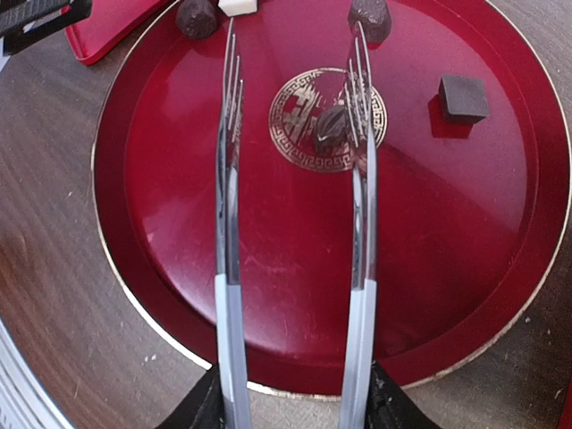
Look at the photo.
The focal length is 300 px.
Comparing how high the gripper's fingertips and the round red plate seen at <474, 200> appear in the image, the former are lower.
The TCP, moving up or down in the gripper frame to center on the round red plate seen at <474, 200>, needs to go 0.032 metres up.
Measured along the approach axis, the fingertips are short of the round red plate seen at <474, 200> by 0.080 metres.
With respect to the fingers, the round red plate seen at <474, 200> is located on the right.
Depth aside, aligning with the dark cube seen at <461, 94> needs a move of 0.094 metres right and 0.090 metres up.
